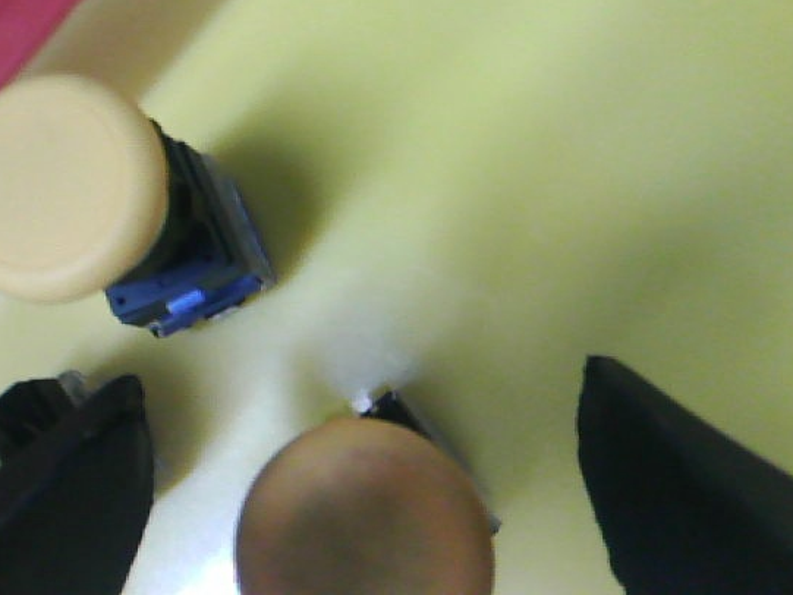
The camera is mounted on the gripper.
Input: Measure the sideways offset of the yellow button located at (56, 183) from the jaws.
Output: 2.1 in left
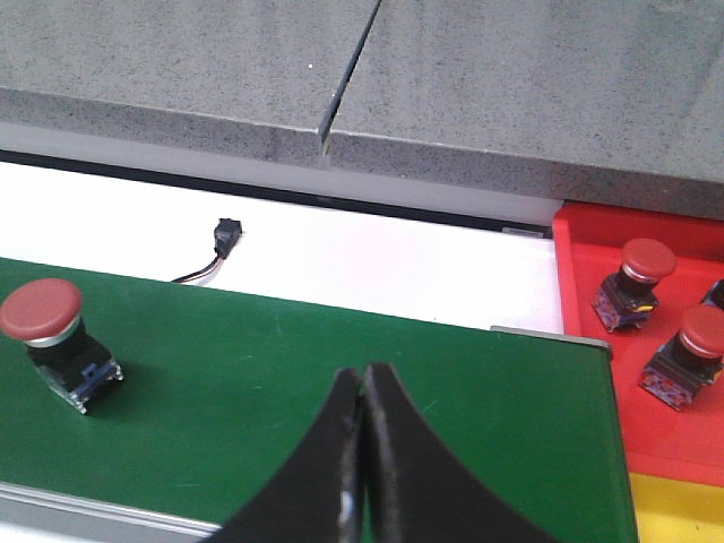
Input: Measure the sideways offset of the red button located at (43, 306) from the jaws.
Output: 6.3 in left
